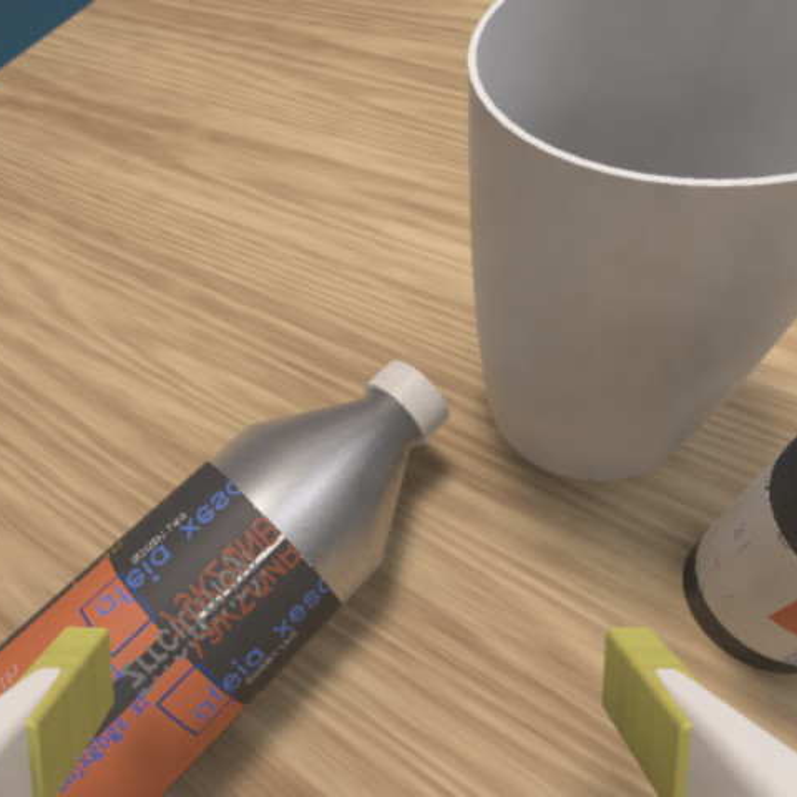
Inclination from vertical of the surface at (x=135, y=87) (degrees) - 90°
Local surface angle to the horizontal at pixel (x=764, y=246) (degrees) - 90°
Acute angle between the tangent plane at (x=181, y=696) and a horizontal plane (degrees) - 51°
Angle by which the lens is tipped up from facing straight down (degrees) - 33°
